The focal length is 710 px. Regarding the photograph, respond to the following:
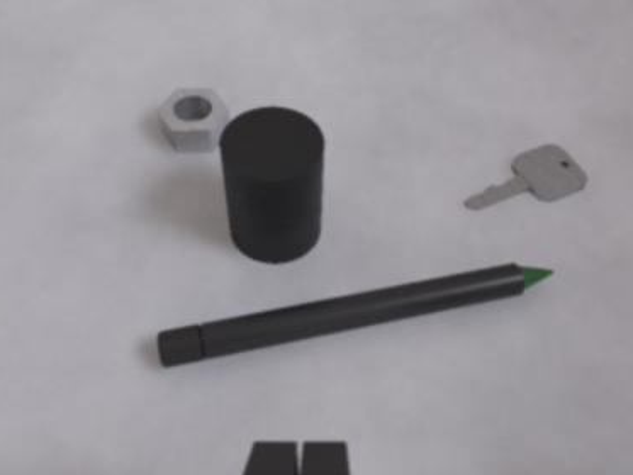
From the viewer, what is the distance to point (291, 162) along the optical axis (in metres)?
0.235

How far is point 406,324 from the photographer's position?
0.252 metres

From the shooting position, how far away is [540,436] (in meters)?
0.228

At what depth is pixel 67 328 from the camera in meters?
0.250

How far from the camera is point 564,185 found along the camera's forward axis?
0.290 m

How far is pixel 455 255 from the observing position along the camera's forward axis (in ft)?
0.890

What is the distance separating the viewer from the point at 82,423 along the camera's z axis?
230mm

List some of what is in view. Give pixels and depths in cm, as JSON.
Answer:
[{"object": "cylinder", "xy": [274, 184], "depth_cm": 23.1}, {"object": "nut", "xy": [190, 111], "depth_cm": 30.9}, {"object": "marker", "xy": [343, 312], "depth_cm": 24.1}, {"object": "key", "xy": [535, 178], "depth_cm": 29.2}]

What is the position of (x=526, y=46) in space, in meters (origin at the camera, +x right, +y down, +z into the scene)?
(0.107, -0.097, 0.351)

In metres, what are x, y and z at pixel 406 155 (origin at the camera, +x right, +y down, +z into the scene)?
(0.039, -0.036, 0.303)

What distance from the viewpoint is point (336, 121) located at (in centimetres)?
31.5
